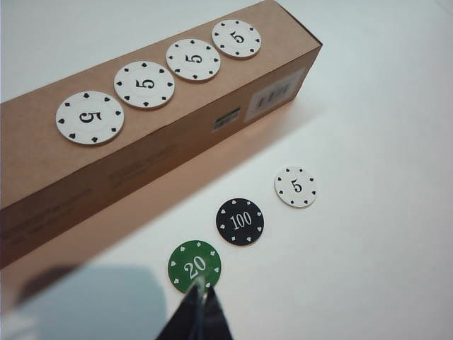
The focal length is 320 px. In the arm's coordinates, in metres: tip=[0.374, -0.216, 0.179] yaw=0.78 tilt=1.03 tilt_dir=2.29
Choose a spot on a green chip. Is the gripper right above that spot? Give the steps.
Green chip: at (195, 258)
Where the gripper would land: (191, 331)
Offset right in the image ≈ -0.002 m
Offset up in the image ≈ 0.048 m
Image right, in the arm's axes = (cos(yaw), sin(yaw)) = (cos(0.78), sin(0.78)) = (0.711, 0.703)
Image up, in the arm's axes = (-sin(yaw), cos(yaw)) = (-0.703, 0.711)
Move = offset right × image right + offset up × image up = -0.002 × (0.711, 0.703) + 0.048 × (-0.703, 0.711) = (-0.035, 0.033) m
New position = tip + move = (0.374, -0.216) + (-0.035, 0.033) = (0.339, -0.183) m
Length of the move = √((-0.035)² + 0.033²) = 0.048 m
Lined up (within 0.02 m)? 0.048 ≥ 0.02, so no
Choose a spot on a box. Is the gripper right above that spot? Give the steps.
Box: at (59, 180)
Where the gripper would land: (191, 331)
Offset right in the image ≈ -0.081 m
Offset up in the image ≈ 0.069 m
Image right, in the arm's axes = (cos(yaw), sin(yaw)) = (cos(0.78), sin(0.78)) = (0.711, 0.703)
Image up, in the arm's axes = (-sin(yaw), cos(yaw)) = (-0.703, 0.711)
Move = offset right × image right + offset up × image up = -0.081 × (0.711, 0.703) + 0.069 × (-0.703, 0.711) = (-0.106, -0.008) m
New position = tip + move = (0.374, -0.216) + (-0.106, -0.008) = (0.268, -0.224) m
Length of the move = √((-0.106)² + (-0.008)²) = 0.106 m
Lined up (within 0.02 m)? 0.106 ≥ 0.02, so no
